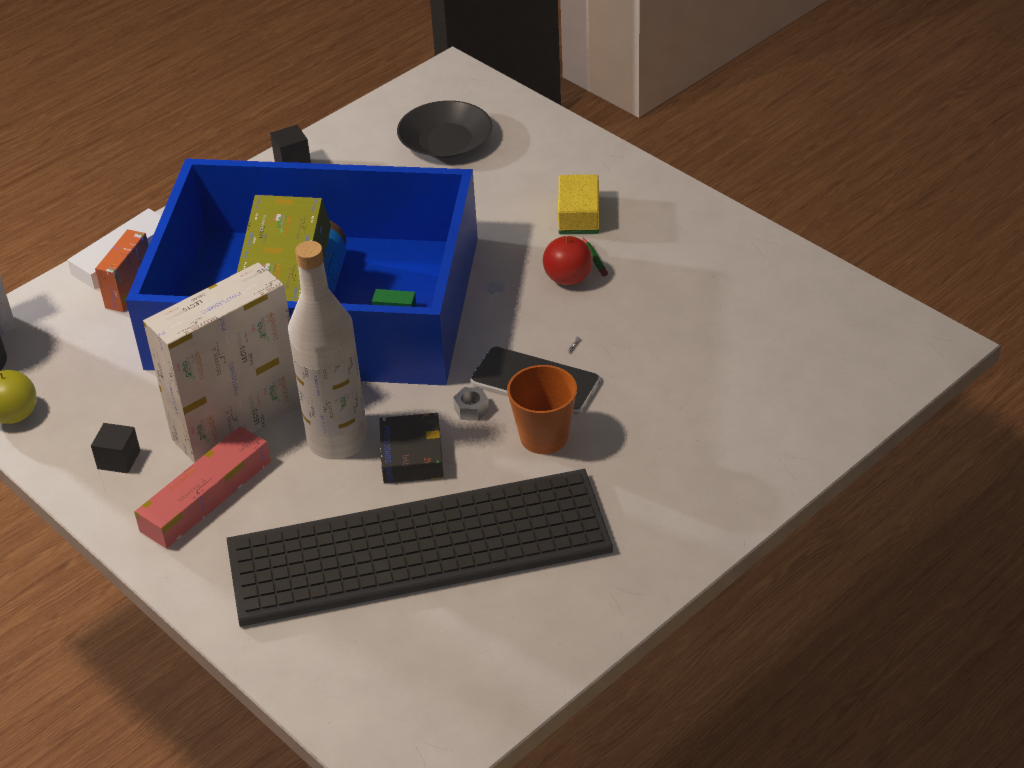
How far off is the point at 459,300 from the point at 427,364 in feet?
0.440

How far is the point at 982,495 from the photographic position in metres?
3.058

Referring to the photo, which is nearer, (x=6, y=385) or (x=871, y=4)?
(x=6, y=385)

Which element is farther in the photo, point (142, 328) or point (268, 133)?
point (268, 133)

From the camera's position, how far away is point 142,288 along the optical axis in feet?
7.571

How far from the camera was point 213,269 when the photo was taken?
8.226 feet

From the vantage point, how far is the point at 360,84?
4.040 m

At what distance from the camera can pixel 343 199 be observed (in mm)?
2500

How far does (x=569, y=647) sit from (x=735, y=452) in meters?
0.360

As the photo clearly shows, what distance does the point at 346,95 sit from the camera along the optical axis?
13.158 ft

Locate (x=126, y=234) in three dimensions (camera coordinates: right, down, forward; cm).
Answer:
(-52.3, -20.3, 246.2)

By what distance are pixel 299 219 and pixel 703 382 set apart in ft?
1.835

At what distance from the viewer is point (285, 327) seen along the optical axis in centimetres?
221.0

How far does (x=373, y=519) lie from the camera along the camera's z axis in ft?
6.997

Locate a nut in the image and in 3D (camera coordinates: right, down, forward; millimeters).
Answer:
(468, 398), at (-55, 18, 2288)

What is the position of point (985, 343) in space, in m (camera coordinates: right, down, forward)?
(0.608, -0.052, 2.333)

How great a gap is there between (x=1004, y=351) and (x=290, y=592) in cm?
172.9

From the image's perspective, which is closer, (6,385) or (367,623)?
(367,623)

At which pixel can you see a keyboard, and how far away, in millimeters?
[415,546], 2099 millimeters
